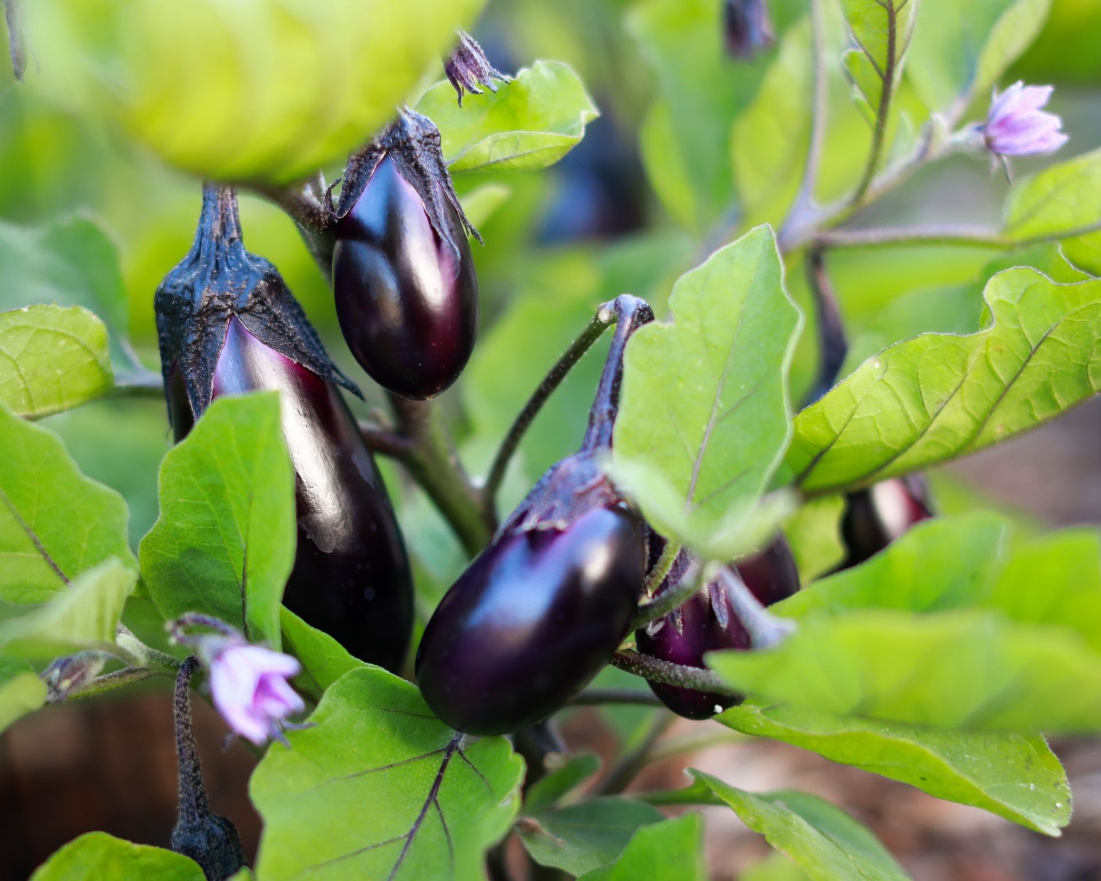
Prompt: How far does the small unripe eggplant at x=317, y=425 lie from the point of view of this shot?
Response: ~43.6 cm

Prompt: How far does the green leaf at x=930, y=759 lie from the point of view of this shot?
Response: ~37.8 cm

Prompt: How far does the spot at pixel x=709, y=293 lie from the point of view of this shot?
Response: ~40.9 cm

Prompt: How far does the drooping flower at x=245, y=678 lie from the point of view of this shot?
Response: ~38.8 cm

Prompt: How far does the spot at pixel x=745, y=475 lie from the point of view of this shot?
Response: ~39.6 cm

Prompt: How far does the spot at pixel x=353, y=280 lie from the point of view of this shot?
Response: ~41.2 cm

